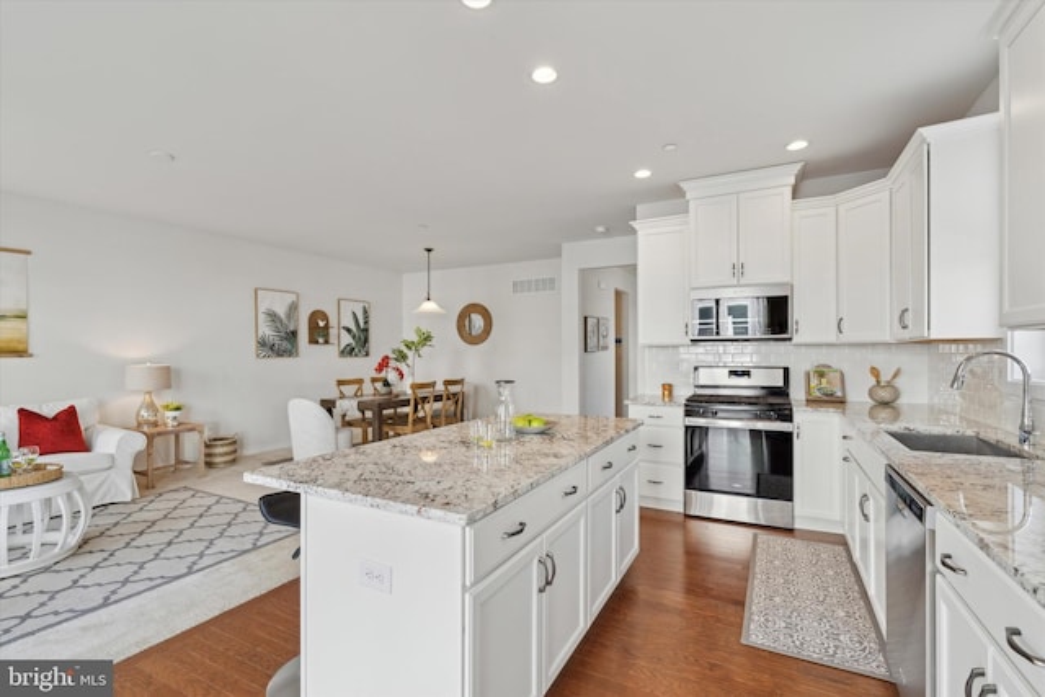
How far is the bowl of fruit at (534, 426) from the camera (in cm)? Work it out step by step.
Edge pixels: (511, 425), (552, 424)
Actual size ≈ 20.3 cm
Size in the image = √((552 - 511)² + (425 - 424)²) = 41 px
Focal length ≈ 470 px
Distance from the camera = focal length · actual size / size in the image = 470 · 20.3 / 41 = 232.7 cm
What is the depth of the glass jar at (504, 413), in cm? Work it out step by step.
Edge pixels: (505, 379), (505, 439)
Actual size ≈ 28.6 cm
Size in the image = 439 - 379 = 60 px
Distance from the camera = focal length · actual size / size in the image = 470 · 28.6 / 60 = 224.0 cm
